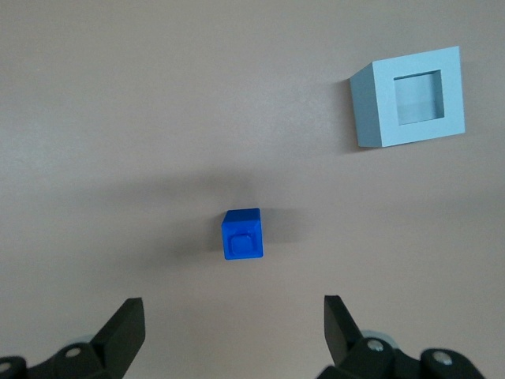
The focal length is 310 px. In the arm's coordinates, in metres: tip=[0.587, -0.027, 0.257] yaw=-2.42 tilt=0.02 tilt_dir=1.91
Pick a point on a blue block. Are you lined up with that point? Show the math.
Blue block: pixel (407, 98)
Where the gripper would land: (251, 200)
Gap right in the image ≈ 0.176 m
Gap up in the image ≈ 0.122 m
Image right, in the arm's axes = (cos(yaw), sin(yaw)) = (cos(-2.42), sin(-2.42)) = (-0.751, -0.661)
Image up, in the arm's axes = (-sin(yaw), cos(yaw)) = (0.661, -0.751)
Move = gap right × image right + gap up × image up = 0.176 × (-0.751, -0.661) + 0.122 × (0.661, -0.751) = (-0.052, -0.208) m
New position = tip + move = (0.587, -0.027) + (-0.052, -0.208) = (0.535, -0.235) m
Length of the move = √((-0.052)² + (-0.208)²) = 0.214 m
Lined up (within 0.02 m)? 0.214 ≥ 0.02, so no
